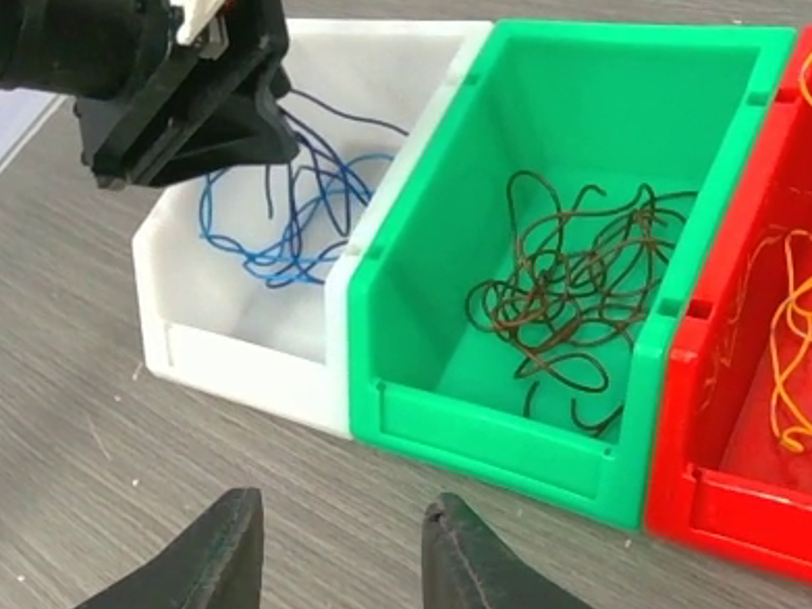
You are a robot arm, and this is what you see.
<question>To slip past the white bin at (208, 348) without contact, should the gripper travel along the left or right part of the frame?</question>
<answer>right</answer>
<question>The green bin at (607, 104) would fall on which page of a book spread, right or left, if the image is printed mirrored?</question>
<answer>left</answer>
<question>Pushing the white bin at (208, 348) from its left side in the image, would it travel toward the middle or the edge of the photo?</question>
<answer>the middle</answer>
